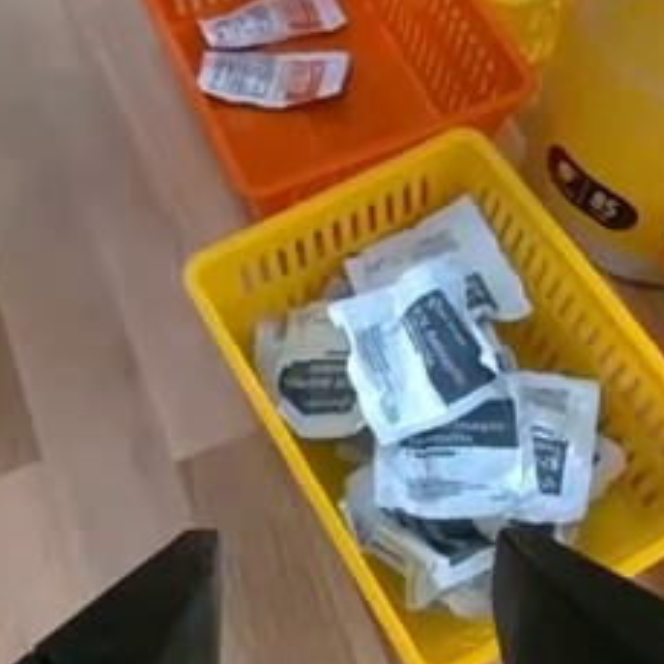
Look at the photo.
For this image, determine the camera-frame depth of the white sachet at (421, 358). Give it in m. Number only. 0.299
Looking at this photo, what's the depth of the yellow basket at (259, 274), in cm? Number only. 32.0
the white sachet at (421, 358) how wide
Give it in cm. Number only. 4.7
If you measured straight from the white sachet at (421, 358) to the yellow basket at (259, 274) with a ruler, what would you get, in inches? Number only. 2.5
